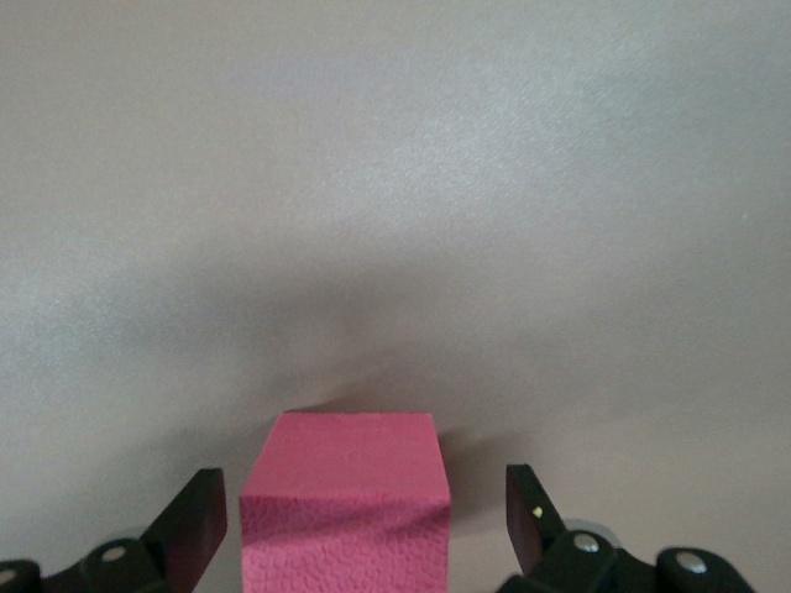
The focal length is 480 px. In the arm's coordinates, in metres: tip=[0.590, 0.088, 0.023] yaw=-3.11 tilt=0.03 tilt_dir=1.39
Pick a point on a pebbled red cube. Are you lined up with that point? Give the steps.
Pebbled red cube: pixel (347, 496)
Going straight down, the gripper lands at: (366, 472)
Gap right in the image ≈ -0.003 m
Gap up in the image ≈ 0.011 m, ignoring height (the point only appears below the landing spot because of the viewpoint)
Image right, in the arm's axes = (cos(yaw), sin(yaw)) = (cos(-3.11), sin(-3.11)) = (-1.000, -0.032)
Image up, in the arm's axes = (-sin(yaw), cos(yaw)) = (0.032, -1.000)
Move = gap right · image right + gap up · image up = -0.003 · (-1.000, -0.032) + 0.011 · (0.032, -1.000) = (0.003, -0.011) m
Target = tip + move = (0.590, 0.088) + (0.003, -0.011) = (0.593, 0.077) m
Distance to move = √(0.003² + (-0.011)²) = 0.011 m
Lined up (within 0.02 m)? 0.011 < 0.02, so yes
